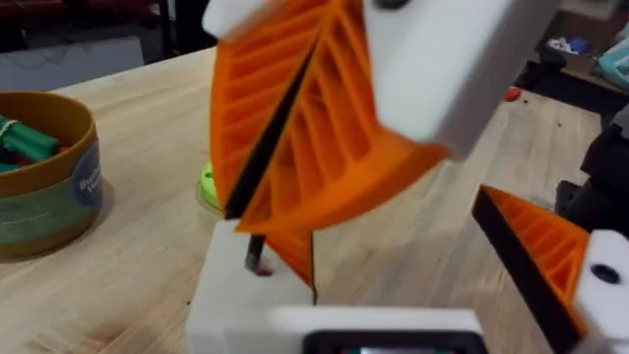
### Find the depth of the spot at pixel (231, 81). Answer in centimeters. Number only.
13.2

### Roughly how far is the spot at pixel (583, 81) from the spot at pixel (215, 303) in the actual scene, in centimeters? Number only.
162.9

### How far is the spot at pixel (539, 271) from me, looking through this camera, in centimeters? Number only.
12.2

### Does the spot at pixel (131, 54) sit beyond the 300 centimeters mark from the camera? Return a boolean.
false

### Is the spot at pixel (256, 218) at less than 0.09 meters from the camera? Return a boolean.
false

